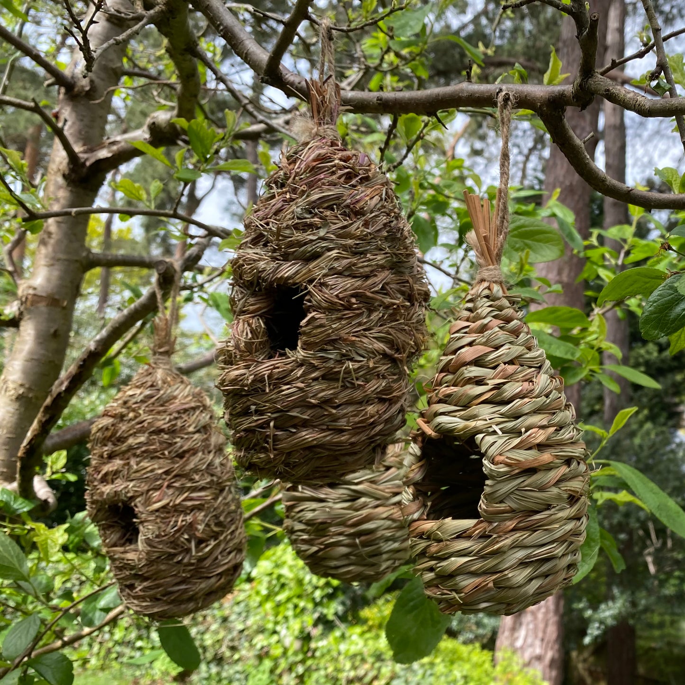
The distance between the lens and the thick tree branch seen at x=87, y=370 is 671 mm.
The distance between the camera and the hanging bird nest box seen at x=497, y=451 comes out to 400 mm.
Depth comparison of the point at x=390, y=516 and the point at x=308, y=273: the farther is the point at x=390, y=516.
